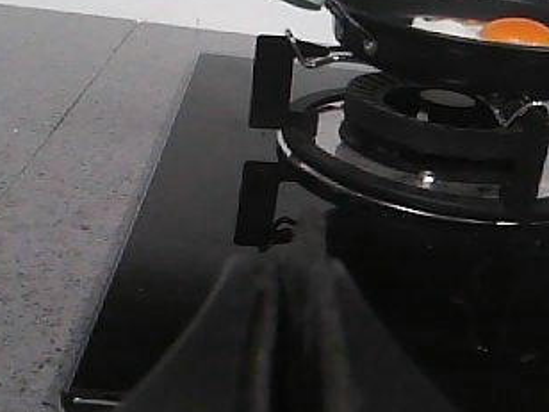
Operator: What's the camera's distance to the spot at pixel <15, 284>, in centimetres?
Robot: ~32.4 cm
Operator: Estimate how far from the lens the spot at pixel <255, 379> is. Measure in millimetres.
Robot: ~90 mm
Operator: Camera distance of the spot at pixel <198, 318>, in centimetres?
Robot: ~10.6 cm
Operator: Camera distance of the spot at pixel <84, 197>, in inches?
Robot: ~15.7 in
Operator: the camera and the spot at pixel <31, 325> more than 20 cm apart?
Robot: Yes
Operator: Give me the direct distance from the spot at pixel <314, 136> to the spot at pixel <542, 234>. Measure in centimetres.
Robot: ~12.7 cm
